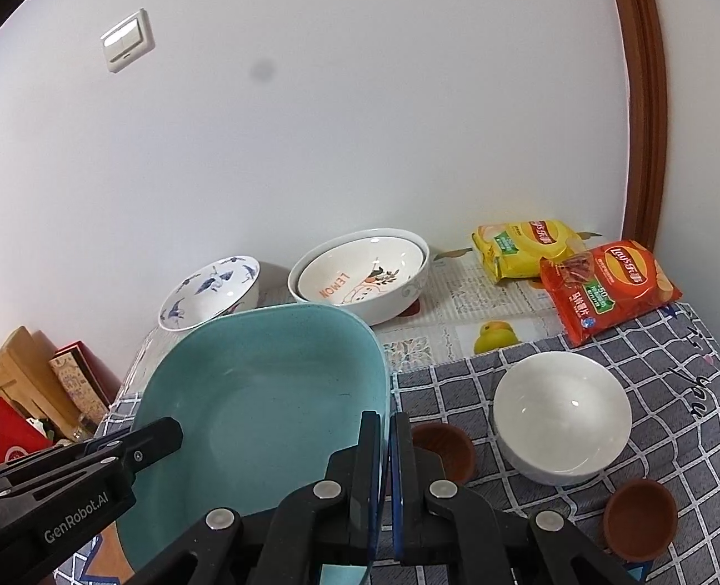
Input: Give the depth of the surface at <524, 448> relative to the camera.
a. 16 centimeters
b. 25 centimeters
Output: b.
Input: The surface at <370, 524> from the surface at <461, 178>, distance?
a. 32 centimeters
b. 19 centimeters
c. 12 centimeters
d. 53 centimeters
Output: d.
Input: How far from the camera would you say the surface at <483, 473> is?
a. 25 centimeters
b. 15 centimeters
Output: a.
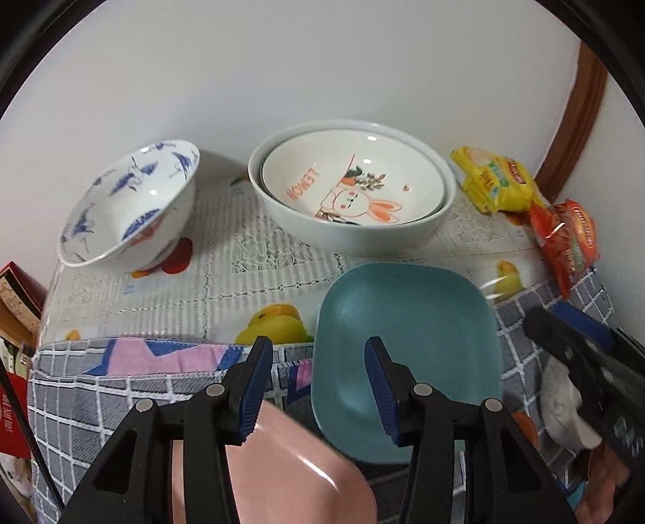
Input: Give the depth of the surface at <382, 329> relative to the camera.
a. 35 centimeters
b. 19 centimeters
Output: b.
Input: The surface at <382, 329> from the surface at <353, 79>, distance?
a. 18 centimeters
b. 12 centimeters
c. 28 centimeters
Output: c.
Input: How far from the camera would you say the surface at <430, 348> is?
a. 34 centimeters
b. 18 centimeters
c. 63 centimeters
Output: b.
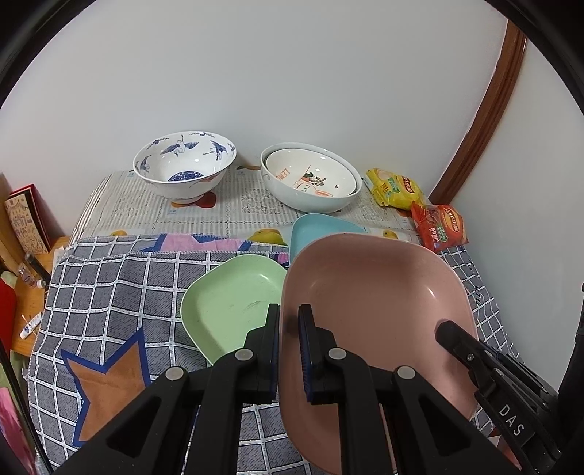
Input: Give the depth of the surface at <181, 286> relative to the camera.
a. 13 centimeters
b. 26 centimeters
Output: b.
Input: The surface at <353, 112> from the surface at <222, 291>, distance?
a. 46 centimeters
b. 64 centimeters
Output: a.
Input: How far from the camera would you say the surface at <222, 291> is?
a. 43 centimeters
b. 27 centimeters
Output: b.
